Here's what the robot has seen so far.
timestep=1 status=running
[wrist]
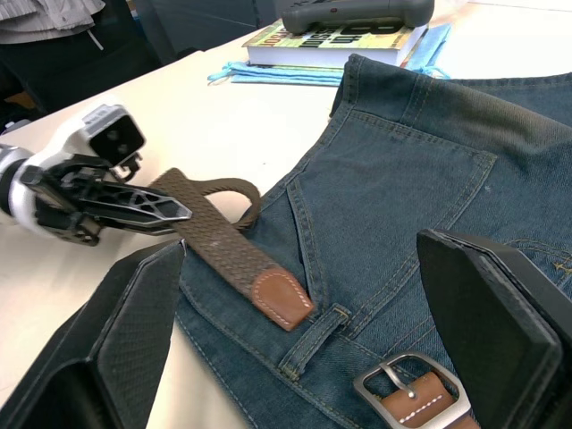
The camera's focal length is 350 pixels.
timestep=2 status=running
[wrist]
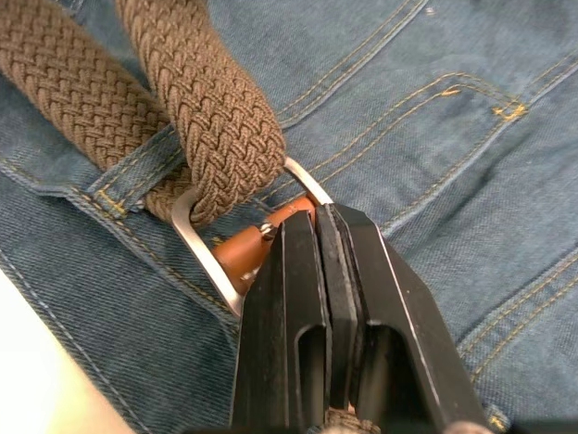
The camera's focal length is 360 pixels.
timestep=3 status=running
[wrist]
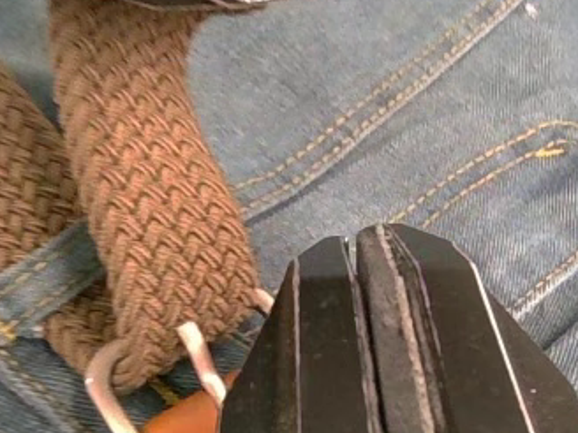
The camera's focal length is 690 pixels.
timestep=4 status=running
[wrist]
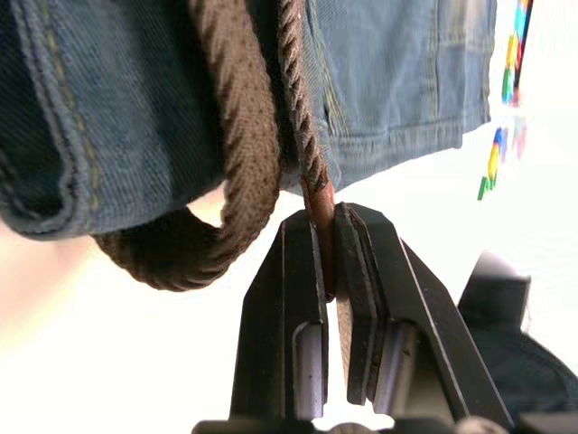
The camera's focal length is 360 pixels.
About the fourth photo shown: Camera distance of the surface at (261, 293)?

The scene depth at the surface at (261, 293) is 6.5 cm.

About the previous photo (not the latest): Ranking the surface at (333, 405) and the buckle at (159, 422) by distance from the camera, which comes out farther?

Ranking the surface at (333, 405) and the buckle at (159, 422) by depth, the farther comes out as the buckle at (159, 422).

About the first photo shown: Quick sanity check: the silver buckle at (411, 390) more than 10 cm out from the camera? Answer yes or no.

yes

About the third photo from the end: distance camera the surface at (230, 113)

The scene depth at the surface at (230, 113) is 10.0 cm.

